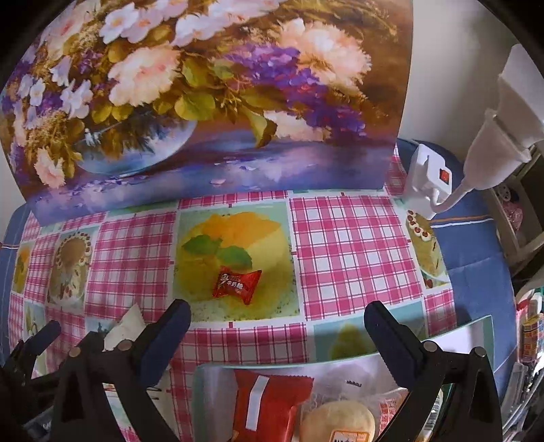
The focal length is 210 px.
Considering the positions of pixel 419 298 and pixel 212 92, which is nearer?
pixel 212 92

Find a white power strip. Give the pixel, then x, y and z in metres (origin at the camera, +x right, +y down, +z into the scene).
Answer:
(429, 180), at (0.164, -0.063, 0.171)

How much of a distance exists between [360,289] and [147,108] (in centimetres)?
25.7

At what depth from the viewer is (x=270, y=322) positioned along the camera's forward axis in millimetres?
163

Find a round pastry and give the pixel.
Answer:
[336,423]

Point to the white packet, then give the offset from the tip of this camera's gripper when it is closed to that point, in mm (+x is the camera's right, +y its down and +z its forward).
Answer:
(130, 323), offset (-133, 40, 16)

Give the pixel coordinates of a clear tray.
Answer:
[217,381]

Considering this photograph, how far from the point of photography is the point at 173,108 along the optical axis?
0.142m

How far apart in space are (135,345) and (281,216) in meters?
0.173

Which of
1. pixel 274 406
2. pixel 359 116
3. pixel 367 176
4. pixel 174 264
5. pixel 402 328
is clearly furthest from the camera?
pixel 367 176

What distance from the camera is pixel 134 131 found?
0.150 meters

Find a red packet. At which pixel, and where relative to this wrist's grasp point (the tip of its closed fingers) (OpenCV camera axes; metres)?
[269,401], offset (-0.005, 0.072, -0.020)

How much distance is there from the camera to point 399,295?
0.554ft

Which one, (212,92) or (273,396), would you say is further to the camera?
(212,92)

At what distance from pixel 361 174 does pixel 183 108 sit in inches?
7.54

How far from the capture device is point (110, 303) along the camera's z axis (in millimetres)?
164

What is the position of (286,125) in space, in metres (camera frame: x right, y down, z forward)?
(0.010, -0.101, 0.167)

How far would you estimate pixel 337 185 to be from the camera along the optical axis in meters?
0.219

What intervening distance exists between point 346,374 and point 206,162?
22.8 cm

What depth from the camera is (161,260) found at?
188mm

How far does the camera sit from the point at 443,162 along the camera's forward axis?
217 mm

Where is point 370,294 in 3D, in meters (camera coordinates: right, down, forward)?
(0.086, 0.050, 0.171)
